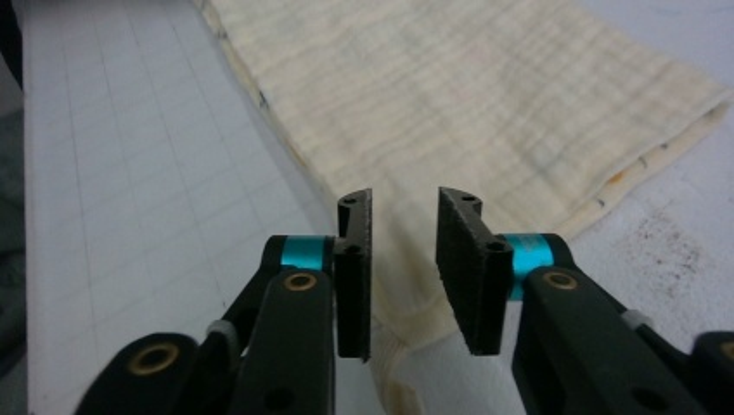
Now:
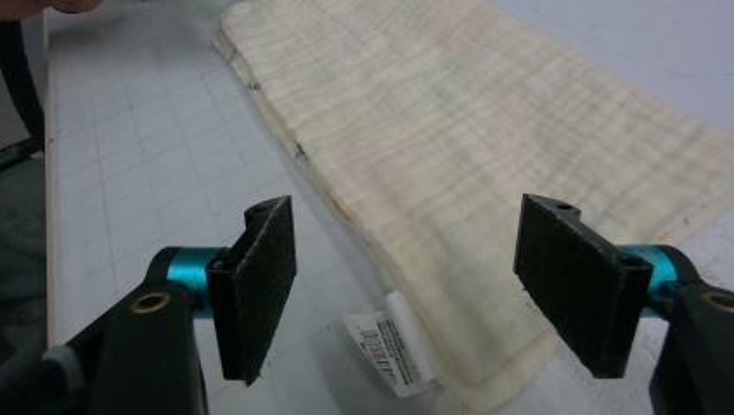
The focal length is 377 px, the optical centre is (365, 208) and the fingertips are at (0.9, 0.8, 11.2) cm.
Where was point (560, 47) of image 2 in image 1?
out of view
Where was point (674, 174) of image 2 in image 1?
[634, 114]
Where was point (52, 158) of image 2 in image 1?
[28, 112]
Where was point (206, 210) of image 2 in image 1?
[172, 160]
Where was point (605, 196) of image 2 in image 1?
[561, 138]
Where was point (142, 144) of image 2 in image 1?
[113, 97]
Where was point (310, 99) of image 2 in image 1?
[276, 46]
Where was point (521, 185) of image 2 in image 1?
[480, 130]
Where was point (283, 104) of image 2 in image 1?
[248, 52]
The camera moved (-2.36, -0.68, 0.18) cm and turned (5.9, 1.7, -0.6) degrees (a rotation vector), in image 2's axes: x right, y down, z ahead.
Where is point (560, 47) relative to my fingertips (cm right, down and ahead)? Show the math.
Same point in image 1: out of view, so can't triangulate
Depth ≈ 20.9 cm
Right of the camera = (x - centre x) × depth / focal length = (560 - 365) × 20.9 / 377 = 10.8 cm
Down from the camera = (y - centre y) × depth / focal length = (47 - 208) × 20.9 / 377 = -8.9 cm
Offset = (right, down, depth) - fingertips = (10.8, -8.9, 20.9) - (0.9, 0.8, 11.2) = (9.9, -9.7, 9.7) cm
Between the fingers? no
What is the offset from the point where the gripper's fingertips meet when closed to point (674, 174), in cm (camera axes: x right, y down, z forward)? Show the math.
Same point in image 1: (634, 114)
Lens distortion: small
With the camera's turn undone = (634, 114) rotated by (-5.9, -1.7, 0.6) degrees = (613, 158)
Parallax in x = 613 - 674 = -61 px
Pixels from centre = 613 - 365 = 248 px
Depth = (focal length × move right - pixels from centre × move ahead) / parallax = (377 × (-2.36) - 248 × 0.18) / (-61) = (-889.72 - 44.64) / (-61) = -934.36 / (-61) = 15.3 cm
Right of the camera ≈ 12.7 cm
Down from the camera ≈ -1.4 cm
Offset = (right, down, depth) - fingertips = (12.7, -1.4, 15.3) - (0.9, 0.8, 11.2) = (11.8, -2.2, 4.1) cm
Between the fingers? no
